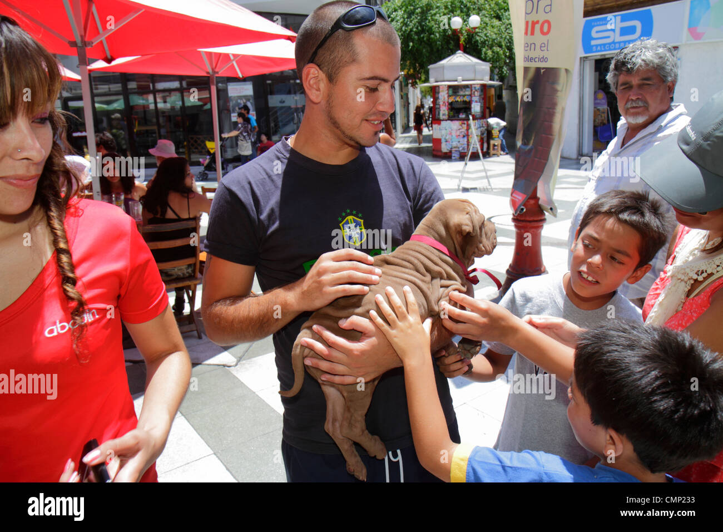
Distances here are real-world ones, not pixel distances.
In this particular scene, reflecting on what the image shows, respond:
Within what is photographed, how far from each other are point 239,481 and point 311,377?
188 centimetres

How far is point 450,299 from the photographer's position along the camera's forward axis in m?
1.73

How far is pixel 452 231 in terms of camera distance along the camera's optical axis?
1778mm

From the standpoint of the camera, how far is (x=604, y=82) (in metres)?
18.0

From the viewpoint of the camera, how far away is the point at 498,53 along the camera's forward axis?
23.1 m

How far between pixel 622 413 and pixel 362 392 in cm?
78

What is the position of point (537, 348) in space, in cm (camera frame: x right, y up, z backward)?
(64, -30, -176)

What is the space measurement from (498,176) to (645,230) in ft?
44.5

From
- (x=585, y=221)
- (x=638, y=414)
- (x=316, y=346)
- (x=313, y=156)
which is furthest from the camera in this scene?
(x=585, y=221)

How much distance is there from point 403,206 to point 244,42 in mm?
4407

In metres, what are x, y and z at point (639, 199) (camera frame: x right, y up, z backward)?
(1.19, 0.28, -2.08)

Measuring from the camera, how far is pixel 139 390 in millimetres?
4512

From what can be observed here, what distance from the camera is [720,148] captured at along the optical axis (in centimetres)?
149

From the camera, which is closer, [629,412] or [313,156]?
[629,412]

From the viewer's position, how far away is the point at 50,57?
1.42 m

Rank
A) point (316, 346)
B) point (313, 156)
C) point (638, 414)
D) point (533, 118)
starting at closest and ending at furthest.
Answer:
point (638, 414)
point (316, 346)
point (313, 156)
point (533, 118)

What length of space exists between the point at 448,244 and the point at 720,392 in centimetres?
92

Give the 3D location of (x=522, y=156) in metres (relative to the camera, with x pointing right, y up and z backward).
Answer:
(1.69, 1.15, -5.10)

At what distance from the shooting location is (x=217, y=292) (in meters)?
1.82

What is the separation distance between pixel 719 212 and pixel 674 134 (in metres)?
2.28

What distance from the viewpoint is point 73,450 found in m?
1.38

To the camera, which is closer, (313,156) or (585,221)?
(313,156)

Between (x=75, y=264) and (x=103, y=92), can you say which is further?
(x=103, y=92)
